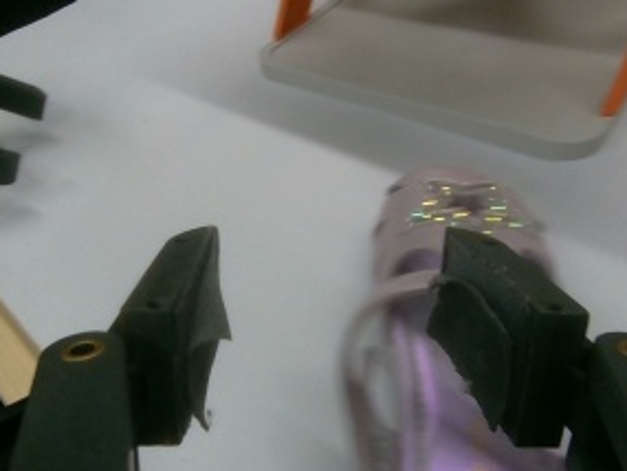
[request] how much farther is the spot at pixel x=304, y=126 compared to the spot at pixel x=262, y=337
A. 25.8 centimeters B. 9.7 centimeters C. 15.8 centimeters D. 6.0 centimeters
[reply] B
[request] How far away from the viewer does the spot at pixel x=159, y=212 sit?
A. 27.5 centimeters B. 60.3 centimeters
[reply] A
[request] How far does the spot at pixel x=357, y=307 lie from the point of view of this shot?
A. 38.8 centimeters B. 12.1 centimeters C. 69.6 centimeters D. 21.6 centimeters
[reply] D
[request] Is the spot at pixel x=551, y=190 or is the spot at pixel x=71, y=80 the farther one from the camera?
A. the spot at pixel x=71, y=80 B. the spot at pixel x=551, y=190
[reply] A
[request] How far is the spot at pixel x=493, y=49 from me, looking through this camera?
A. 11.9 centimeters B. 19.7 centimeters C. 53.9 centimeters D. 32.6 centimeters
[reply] D
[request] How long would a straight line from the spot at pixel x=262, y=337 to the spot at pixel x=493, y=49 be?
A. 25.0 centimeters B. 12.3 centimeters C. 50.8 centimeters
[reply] A
